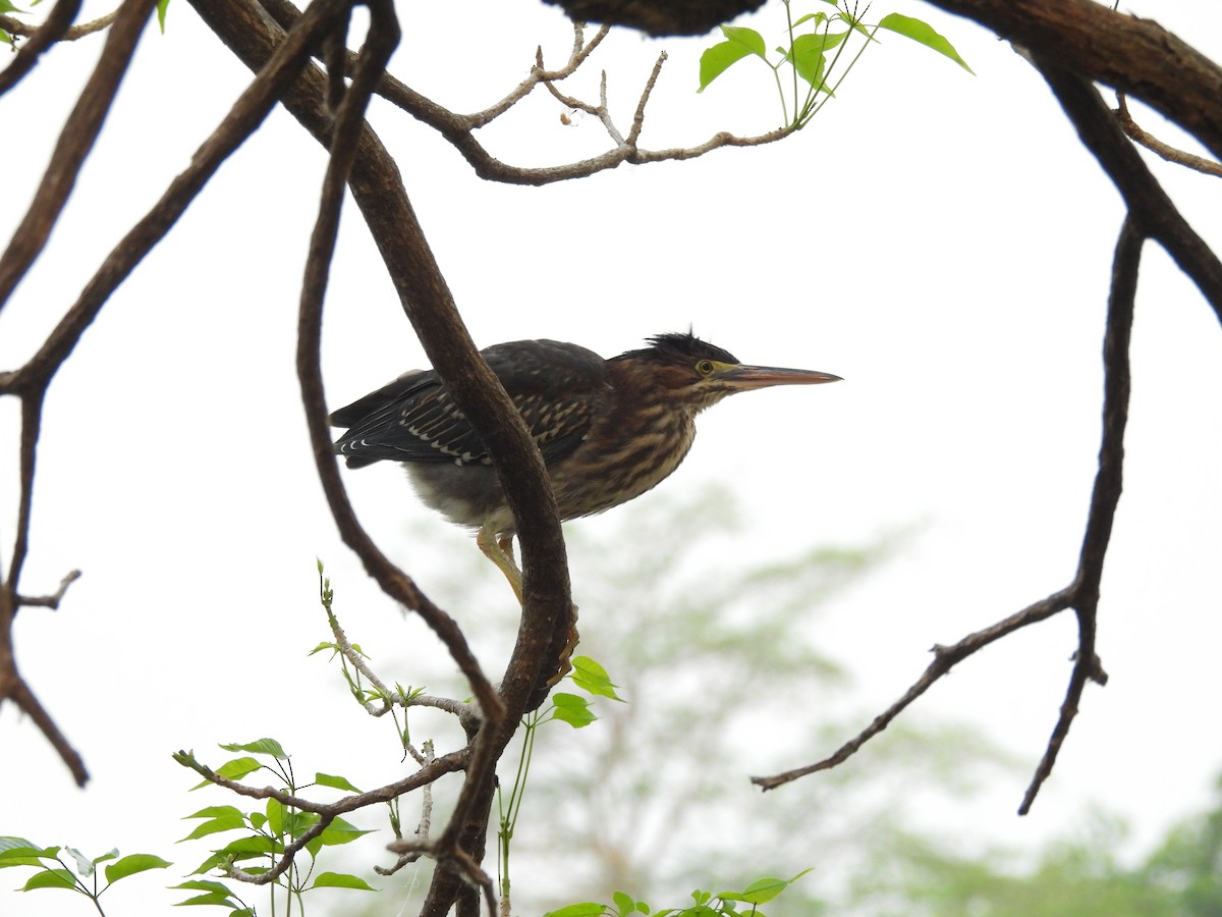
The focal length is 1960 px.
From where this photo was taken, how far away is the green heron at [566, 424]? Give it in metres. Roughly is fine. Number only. 1.3
